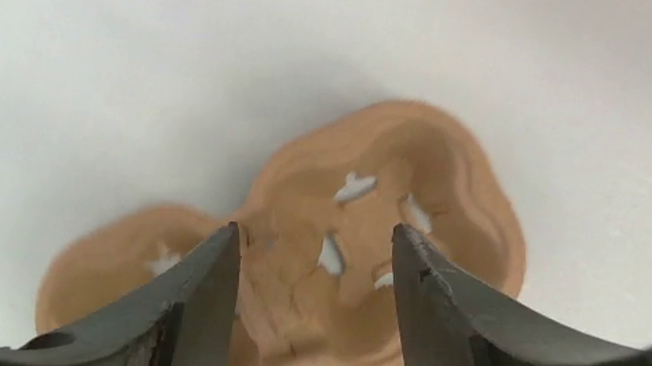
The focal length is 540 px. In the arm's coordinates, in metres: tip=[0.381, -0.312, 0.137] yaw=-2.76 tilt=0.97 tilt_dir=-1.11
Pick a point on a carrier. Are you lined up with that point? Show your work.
Carrier: at (378, 242)
Going straight down, the gripper lands at: (345, 232)
Error right in the picture ≈ 0.016 m
Error up in the picture ≈ -0.005 m
Picture right, in the arm's axes = (cos(yaw), sin(yaw)) = (cos(-2.76), sin(-2.76)) = (-0.928, -0.372)
Picture up, in the arm's axes = (-sin(yaw), cos(yaw)) = (0.372, -0.928)
Move = error right · picture right + error up · picture up = 0.016 · (-0.928, -0.372) + (-0.005) · (0.372, -0.928) = (-0.017, -0.001) m
Goal = tip + move = (0.381, -0.312) + (-0.017, -0.001) = (0.364, -0.313) m
Distance to move = √((-0.017)² + (-0.001)²) = 0.017 m
Lined up (within 0.02 m)? 0.017 < 0.02, so yes
